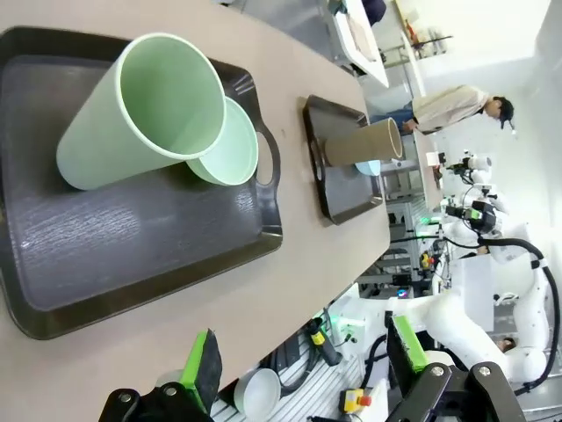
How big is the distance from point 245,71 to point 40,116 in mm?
317

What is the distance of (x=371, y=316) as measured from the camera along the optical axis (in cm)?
92.4

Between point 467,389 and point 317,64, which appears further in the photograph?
point 317,64

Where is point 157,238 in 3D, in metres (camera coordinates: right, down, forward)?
(-0.138, 0.025, 0.338)

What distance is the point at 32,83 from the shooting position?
8.79 inches

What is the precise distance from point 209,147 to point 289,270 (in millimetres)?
380

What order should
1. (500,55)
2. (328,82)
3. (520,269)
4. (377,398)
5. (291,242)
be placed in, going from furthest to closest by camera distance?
(520,269), (500,55), (377,398), (328,82), (291,242)

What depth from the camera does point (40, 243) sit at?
226 mm

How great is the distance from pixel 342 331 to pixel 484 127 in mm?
4320

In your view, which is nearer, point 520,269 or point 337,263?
point 337,263

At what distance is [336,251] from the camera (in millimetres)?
712

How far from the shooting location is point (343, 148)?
67.6 cm

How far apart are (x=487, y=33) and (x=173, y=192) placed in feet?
16.188

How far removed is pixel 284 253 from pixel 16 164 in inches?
16.58

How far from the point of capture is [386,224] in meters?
1.069

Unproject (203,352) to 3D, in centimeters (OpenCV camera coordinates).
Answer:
(-2.9, 5.1, 11.0)

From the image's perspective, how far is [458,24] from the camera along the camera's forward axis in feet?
11.673

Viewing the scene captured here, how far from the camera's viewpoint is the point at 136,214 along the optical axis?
1.041 feet

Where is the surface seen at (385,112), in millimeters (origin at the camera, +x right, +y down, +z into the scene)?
(1359, -1353, 3867)

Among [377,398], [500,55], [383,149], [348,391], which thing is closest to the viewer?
[383,149]

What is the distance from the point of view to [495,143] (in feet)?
12.519

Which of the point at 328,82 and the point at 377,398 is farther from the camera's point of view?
the point at 377,398

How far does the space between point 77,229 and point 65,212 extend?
0.066ft
